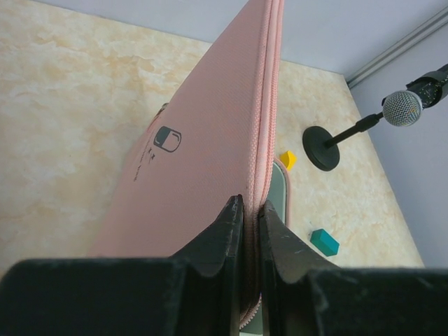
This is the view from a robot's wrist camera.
sideways move needed to align with the small green box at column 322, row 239 in inches? right 5.3 in
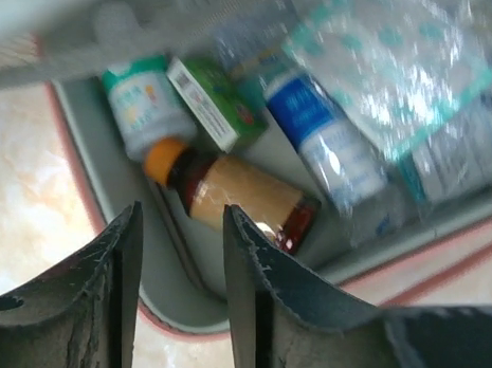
sideways move needed to align with the amber orange-capped bottle at column 215, row 182 in inches? right 0.6 in
